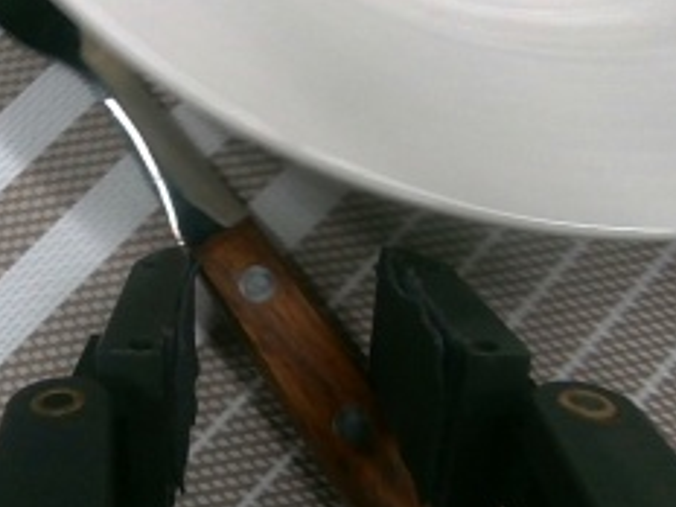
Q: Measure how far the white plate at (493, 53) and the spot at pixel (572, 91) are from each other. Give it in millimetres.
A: approximately 13 millimetres
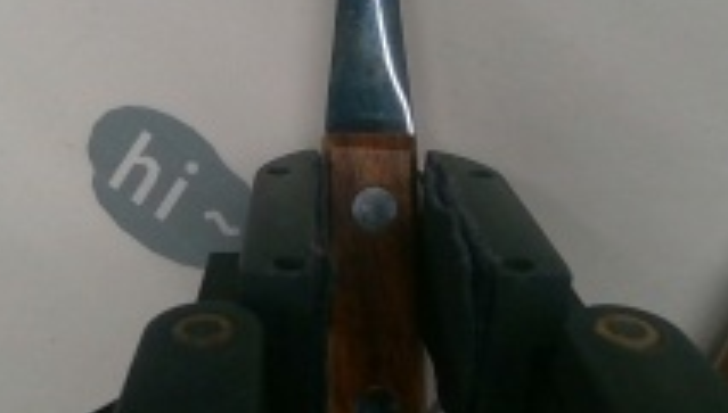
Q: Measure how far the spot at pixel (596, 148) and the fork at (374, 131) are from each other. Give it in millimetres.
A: approximately 36 millimetres
